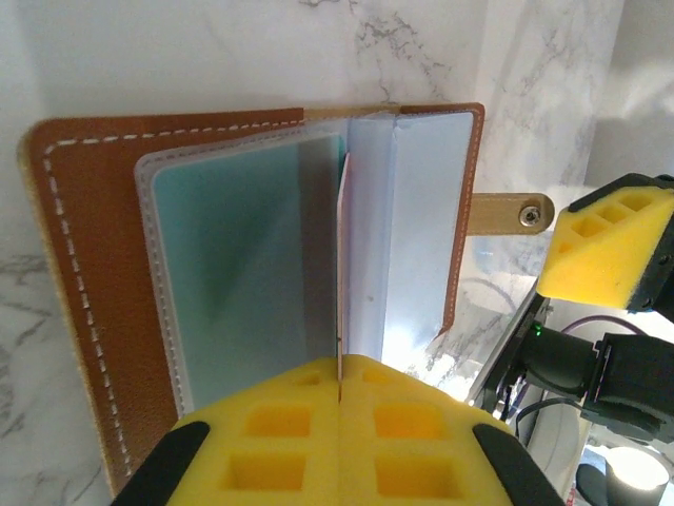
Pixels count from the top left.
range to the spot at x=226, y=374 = 0.096 m.
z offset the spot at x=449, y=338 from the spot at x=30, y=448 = 0.172 m.
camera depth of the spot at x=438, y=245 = 0.156 m.
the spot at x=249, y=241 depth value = 0.090 m.
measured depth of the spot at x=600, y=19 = 0.379 m.
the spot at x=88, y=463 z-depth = 0.078 m.
